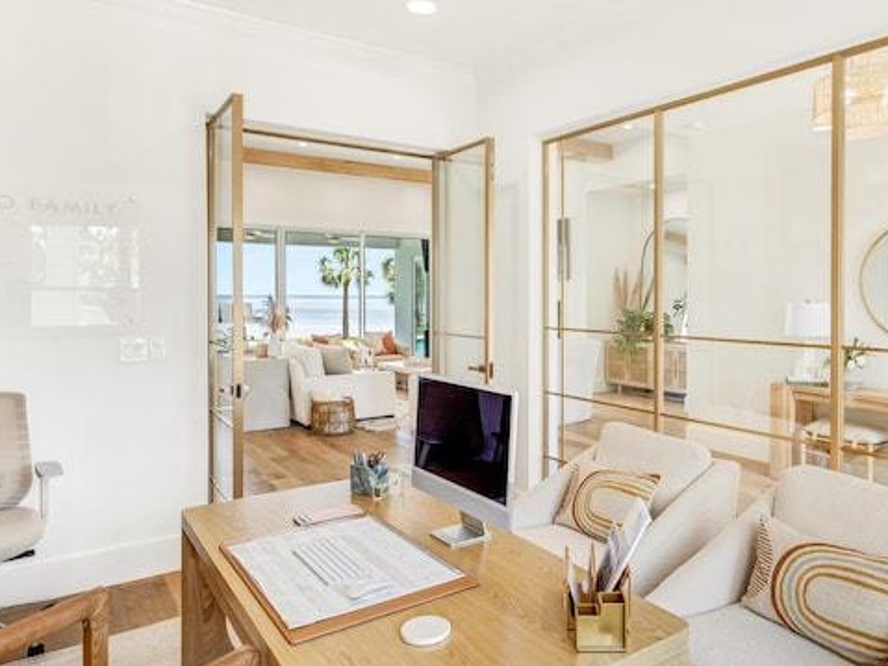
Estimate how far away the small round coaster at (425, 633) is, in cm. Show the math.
Endpoints: (399, 631), (451, 631)
Real span: about 10.4 cm
Span in pixels = 451 - 399 = 52 px
Focal length: about 710 px
Depth = focal length * real span / span in pixels = 710 * 10.4 / 52 = 142.0 cm
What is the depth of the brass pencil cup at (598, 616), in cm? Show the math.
Endpoints: (599, 592), (599, 653)
Real span: about 11.7 cm
Span in pixels = 653 - 592 = 61 px
Depth = focal length * real span / span in pixels = 710 * 11.7 / 61 = 136.2 cm
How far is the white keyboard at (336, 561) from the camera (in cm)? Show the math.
Endpoints: (292, 548), (370, 577)
Real span: about 20.2 cm
Span in pixels = sqrt((370 - 292)^2 + (577 - 548)^2) = 83 px
Depth = focal length * real span / span in pixels = 710 * 20.2 / 83 = 172.8 cm
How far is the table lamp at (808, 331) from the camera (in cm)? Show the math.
Endpoints: (806, 298), (806, 382)
Real span: about 33.2 cm
Span in pixels = 382 - 298 = 84 px
Depth = focal length * real span / span in pixels = 710 * 33.2 / 84 = 280.6 cm
